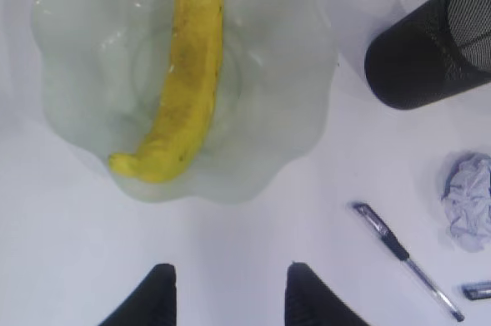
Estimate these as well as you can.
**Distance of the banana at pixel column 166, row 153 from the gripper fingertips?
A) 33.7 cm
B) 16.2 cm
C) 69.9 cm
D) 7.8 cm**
B)

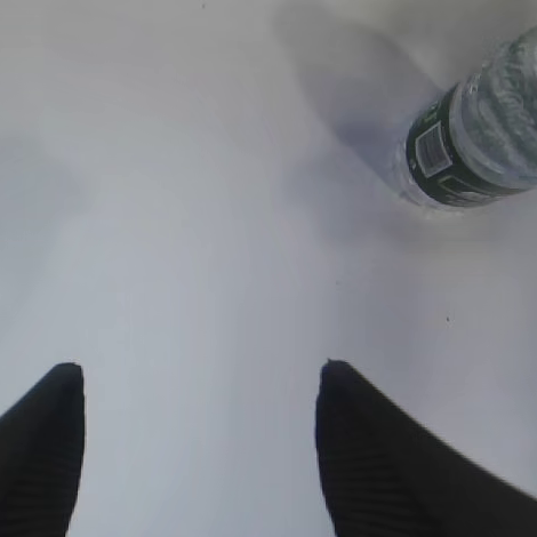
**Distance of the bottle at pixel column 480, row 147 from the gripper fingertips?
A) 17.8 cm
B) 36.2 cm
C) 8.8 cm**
A)

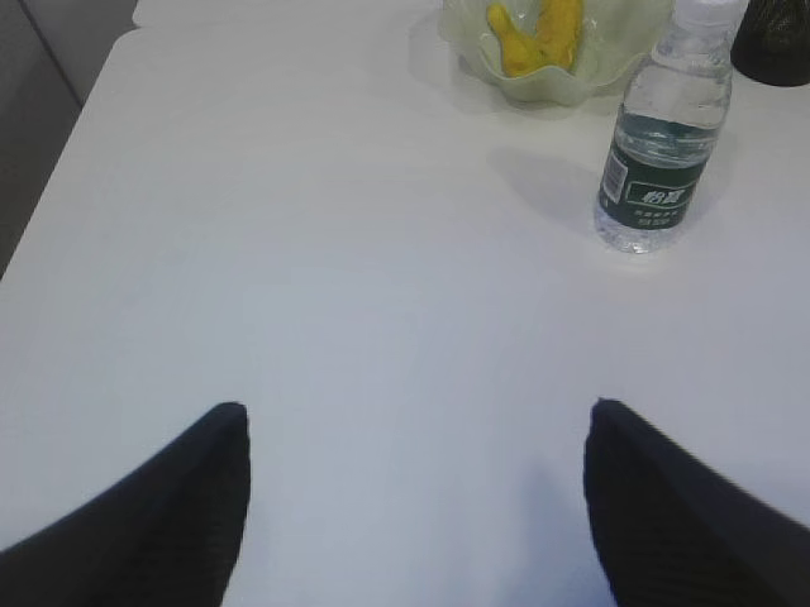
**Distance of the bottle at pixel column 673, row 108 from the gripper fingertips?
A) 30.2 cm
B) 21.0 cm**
A)

